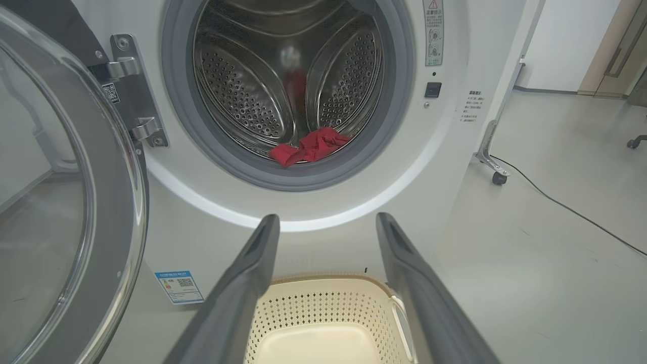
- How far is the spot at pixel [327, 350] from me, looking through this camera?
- The range from the camera to the spot at pixel [327, 350] is 0.451 meters.
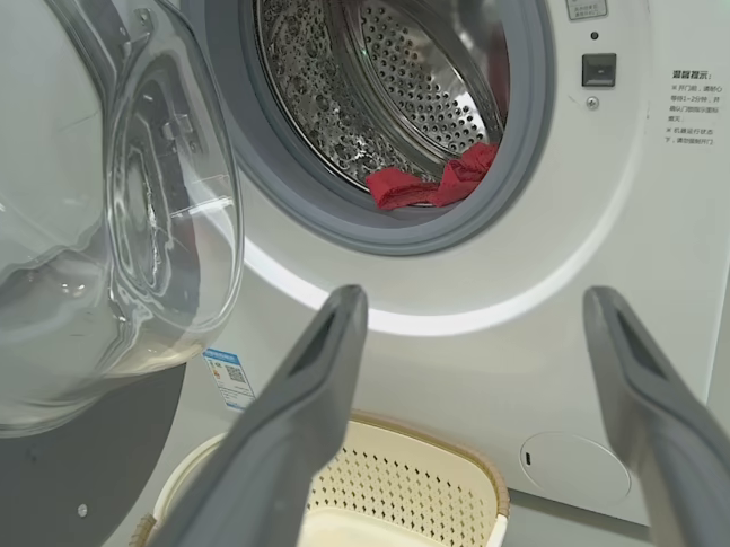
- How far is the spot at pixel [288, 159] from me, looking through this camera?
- The range from the camera to the spot at pixel [288, 159] is 0.541 meters.
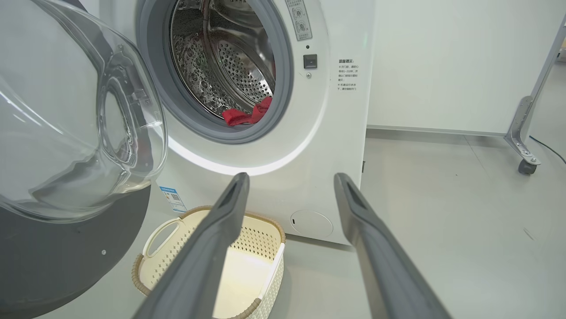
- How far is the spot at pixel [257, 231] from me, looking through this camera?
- The range from the camera to the spot at pixel [257, 231] is 0.510 meters.
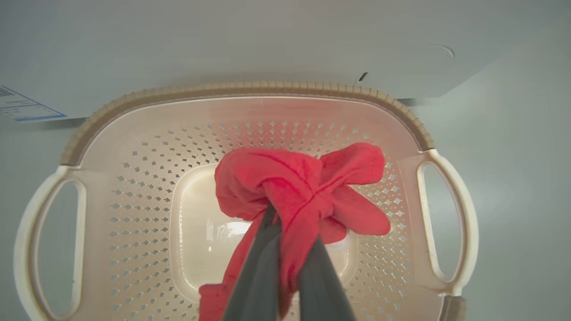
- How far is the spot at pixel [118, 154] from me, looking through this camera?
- The range from the camera to the spot at pixel [118, 154] is 0.188 meters.
